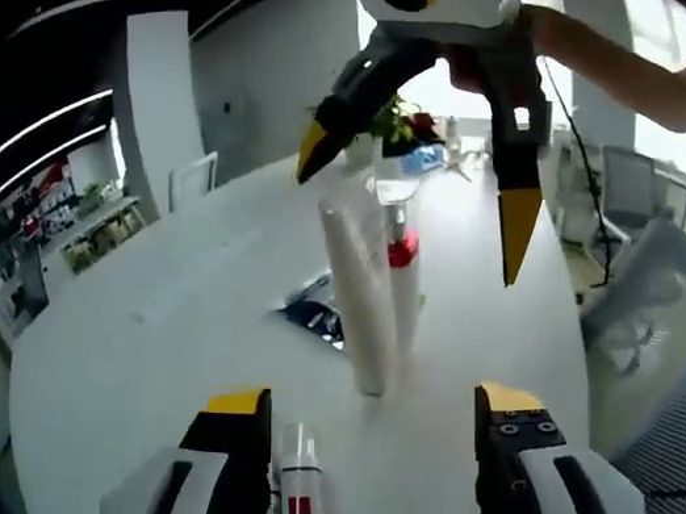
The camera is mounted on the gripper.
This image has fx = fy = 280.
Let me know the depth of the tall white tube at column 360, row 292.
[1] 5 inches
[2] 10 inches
1
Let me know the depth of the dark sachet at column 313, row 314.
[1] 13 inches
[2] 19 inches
1
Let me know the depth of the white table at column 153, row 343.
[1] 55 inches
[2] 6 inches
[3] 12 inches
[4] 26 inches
3
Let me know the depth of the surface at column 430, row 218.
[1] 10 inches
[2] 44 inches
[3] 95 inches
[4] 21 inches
4
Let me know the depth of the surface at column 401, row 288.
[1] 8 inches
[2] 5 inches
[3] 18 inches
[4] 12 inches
1
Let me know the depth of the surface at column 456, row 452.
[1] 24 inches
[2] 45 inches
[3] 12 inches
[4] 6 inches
4
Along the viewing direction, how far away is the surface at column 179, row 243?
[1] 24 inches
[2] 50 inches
1
